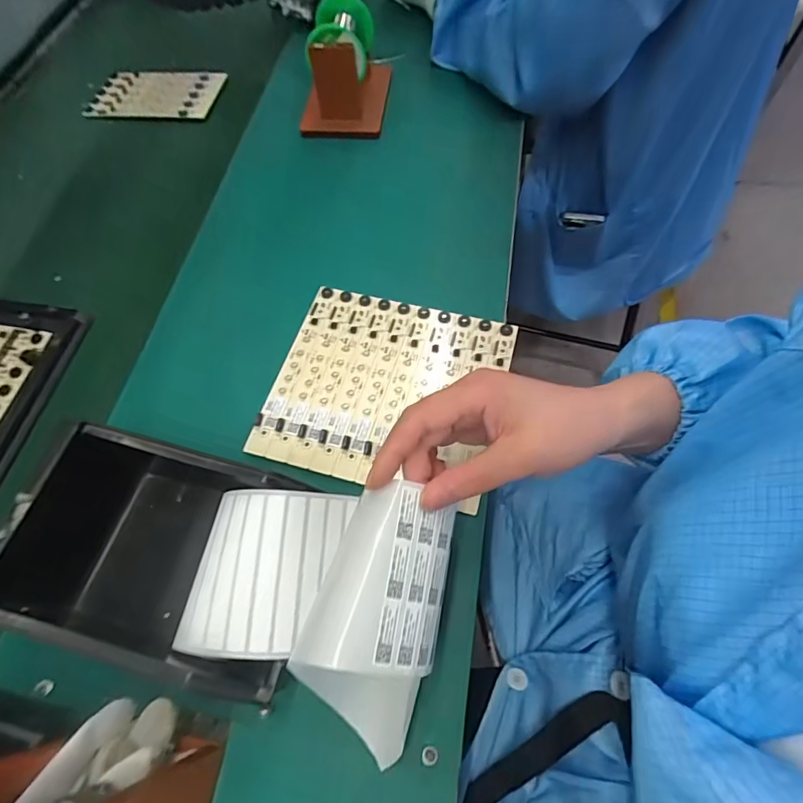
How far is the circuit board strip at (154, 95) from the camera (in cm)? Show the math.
Endpoints: (92, 96), (218, 95)
Real size ~ 17.0 cm
Apparent size = sqrt((218 - 92)**2 + (96 - 95)**2) = 126 px
Focal length ~ 460 px
Depth = focal length * real size / apparent size = 460 * 17.0 / 126 = 62.1 cm
